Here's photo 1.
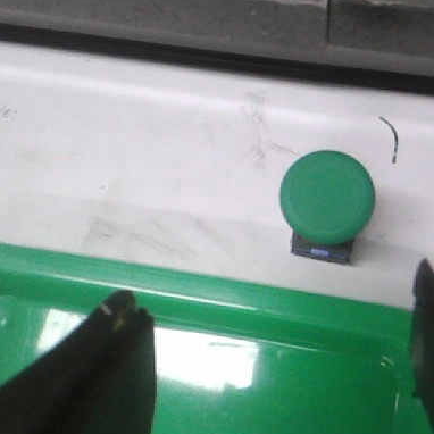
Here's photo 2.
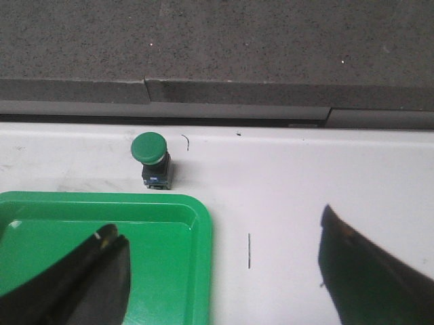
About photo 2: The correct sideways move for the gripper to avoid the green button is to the right.
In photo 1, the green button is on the right.
